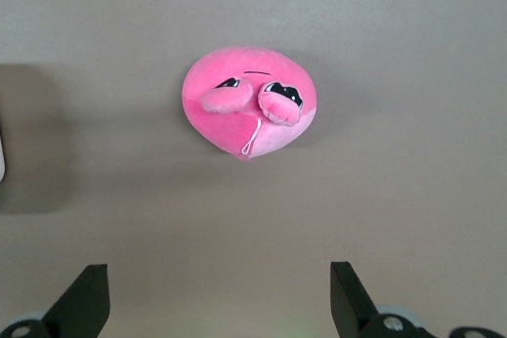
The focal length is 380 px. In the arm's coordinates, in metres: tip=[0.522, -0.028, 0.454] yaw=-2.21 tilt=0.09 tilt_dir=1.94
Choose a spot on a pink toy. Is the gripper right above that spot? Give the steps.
Pink toy: pixel (247, 97)
Spot straight below the gripper: (245, 131)
Error right in the image ≈ 0.004 m
Error up in the image ≈ 0.047 m
Image right, in the arm's axes = (cos(yaw), sin(yaw)) = (cos(-2.21), sin(-2.21)) = (-0.597, -0.803)
Image up, in the arm's axes = (-sin(yaw), cos(yaw)) = (0.803, -0.597)
Move = error right · image right + error up · image up = 0.004 · (-0.597, -0.803) + 0.047 · (0.803, -0.597) = (0.035, -0.031) m
Goal = tip + move = (0.522, -0.028) + (0.035, -0.031) = (0.557, -0.059) m
Distance to move = √(0.035² + (-0.031)²) = 0.047 m
Lined up (within 0.02 m)? 0.047 ≥ 0.02, so no
